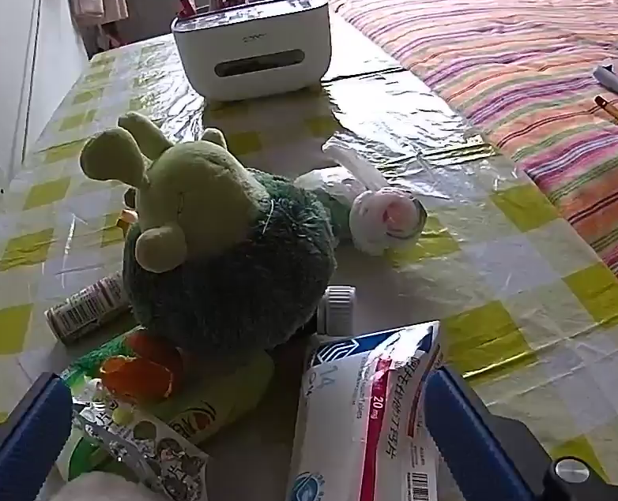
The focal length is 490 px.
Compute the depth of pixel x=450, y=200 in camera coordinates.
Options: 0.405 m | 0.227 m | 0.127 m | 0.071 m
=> 0.405 m
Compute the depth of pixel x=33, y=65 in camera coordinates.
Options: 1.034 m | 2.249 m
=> 1.034 m
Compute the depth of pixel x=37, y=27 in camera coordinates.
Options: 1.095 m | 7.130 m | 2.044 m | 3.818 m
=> 1.095 m
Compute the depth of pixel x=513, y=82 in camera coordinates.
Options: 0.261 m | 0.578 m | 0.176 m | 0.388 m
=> 0.578 m
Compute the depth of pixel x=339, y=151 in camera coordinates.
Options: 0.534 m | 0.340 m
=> 0.340 m
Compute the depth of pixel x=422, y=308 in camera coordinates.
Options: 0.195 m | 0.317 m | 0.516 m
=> 0.317 m
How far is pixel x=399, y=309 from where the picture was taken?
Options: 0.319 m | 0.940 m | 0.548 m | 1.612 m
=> 0.319 m
